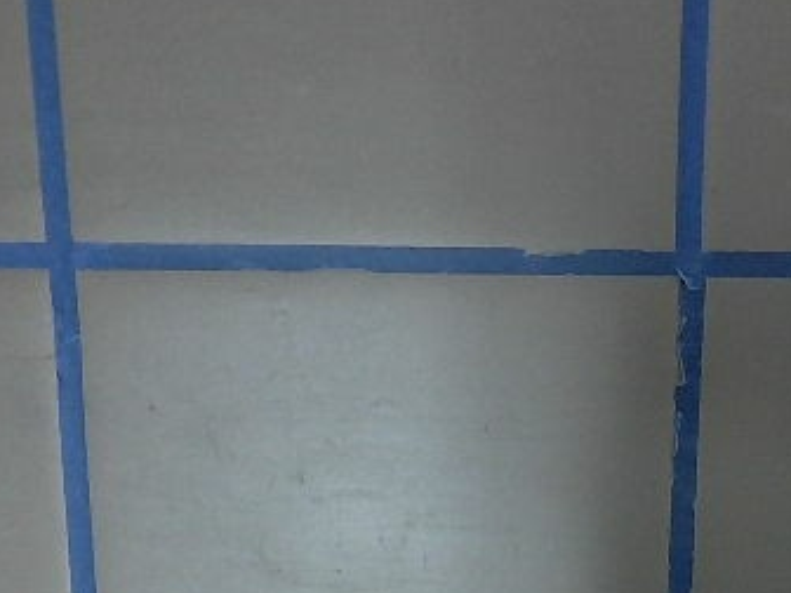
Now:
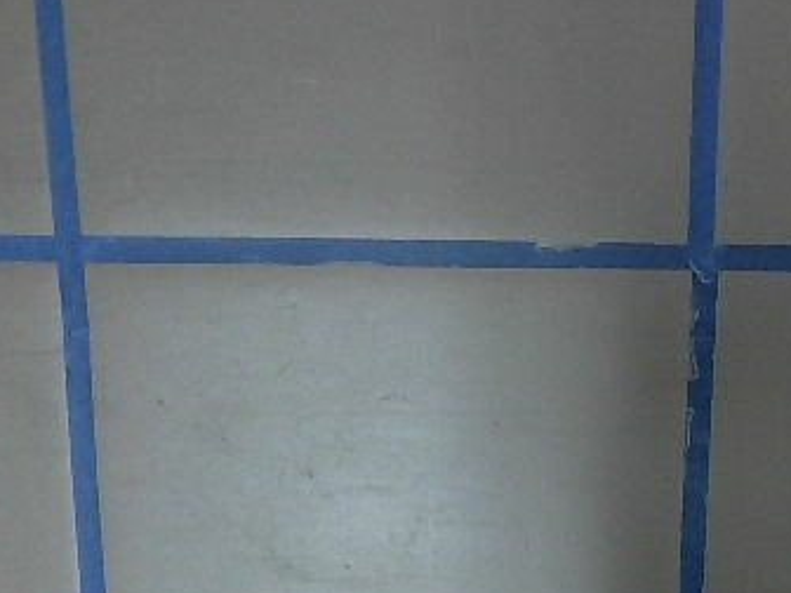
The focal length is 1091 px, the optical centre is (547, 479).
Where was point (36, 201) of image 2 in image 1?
[28, 208]
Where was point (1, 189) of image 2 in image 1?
out of view
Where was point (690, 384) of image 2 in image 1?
[679, 390]
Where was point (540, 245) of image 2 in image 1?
[529, 252]
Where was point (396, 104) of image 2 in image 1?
[386, 112]
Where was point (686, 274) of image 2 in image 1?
[673, 280]
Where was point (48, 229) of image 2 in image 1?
[39, 236]
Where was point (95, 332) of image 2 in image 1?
[86, 339]
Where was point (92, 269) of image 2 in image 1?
[84, 275]
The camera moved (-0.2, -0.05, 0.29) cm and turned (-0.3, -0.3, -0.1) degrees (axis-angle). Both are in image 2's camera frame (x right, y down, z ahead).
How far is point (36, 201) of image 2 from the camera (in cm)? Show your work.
In image 1: (28, 208)
Lens distortion: small
Corrected for the turn = (28, 208) rotated by (0.3, 0.3, 0.1) degrees = (35, 202)
Disparity in x = 35 - 36 = -1 px, too small to triangulate
Depth ≈ 40.8 cm
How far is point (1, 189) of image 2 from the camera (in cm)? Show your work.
In image 1: out of view, so can't triangulate
Depth ≈ 40.8 cm
